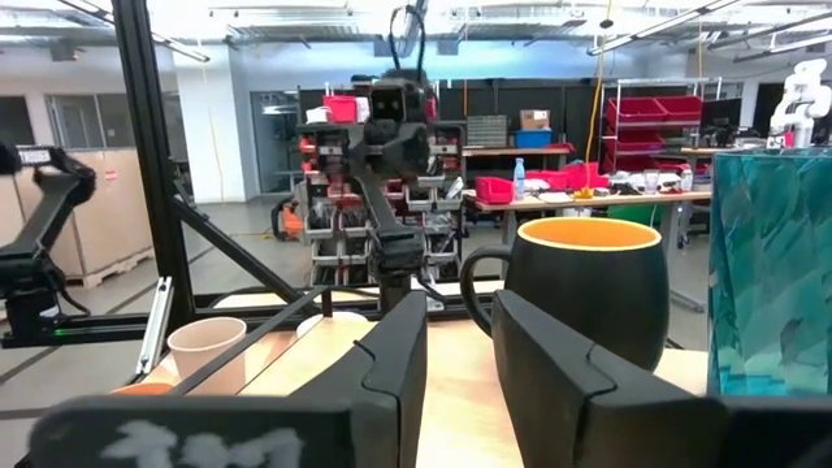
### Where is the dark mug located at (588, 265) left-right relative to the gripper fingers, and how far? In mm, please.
80 mm right

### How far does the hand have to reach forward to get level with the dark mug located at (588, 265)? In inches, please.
4.2 in

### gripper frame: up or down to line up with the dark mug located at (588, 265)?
down

